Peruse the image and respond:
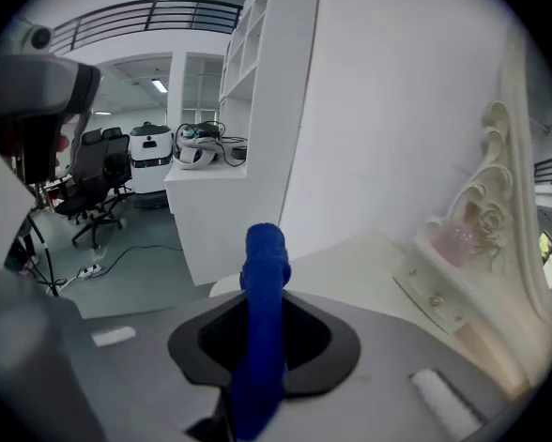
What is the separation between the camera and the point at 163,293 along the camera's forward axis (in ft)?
2.465

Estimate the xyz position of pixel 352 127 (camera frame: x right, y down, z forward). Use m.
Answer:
(0.267, -0.320, 0.406)

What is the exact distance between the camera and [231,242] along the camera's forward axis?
31.78 inches

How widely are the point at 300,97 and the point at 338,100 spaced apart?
21.4 cm

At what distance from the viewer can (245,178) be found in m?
0.645

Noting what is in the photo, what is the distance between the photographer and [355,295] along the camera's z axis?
0.647 feet

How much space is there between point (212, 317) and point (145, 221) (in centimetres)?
193.2

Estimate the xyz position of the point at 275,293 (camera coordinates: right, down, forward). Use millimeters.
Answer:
(0, 45, 83)

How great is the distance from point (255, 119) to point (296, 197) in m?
0.418

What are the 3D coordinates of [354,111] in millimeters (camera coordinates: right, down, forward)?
(273, -372, 381)

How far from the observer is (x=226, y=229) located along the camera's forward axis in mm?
745

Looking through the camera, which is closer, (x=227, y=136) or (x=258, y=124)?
(x=258, y=124)

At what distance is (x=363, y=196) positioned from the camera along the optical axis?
0.424m

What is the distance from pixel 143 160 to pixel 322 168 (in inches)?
77.73

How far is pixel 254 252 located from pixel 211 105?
20.769 feet

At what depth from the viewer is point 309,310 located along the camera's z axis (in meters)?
0.070

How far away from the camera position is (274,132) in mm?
587

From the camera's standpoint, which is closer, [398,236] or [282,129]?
[398,236]

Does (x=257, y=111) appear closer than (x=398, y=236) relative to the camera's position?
No

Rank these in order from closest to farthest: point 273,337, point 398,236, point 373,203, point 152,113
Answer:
point 273,337 → point 398,236 → point 373,203 → point 152,113

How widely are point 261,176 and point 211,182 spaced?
0.786 ft

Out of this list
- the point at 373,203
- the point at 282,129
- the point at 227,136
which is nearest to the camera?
the point at 373,203

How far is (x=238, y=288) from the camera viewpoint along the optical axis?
0.179 metres
